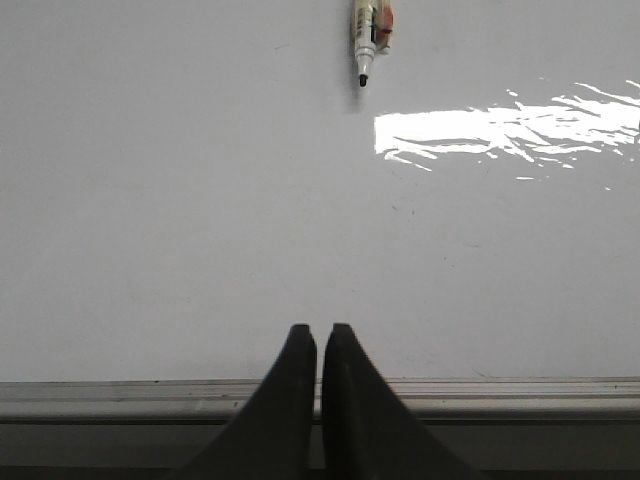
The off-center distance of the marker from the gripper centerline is 4 centimeters to the right.
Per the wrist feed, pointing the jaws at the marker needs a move up.
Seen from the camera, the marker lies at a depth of 34 centimeters.
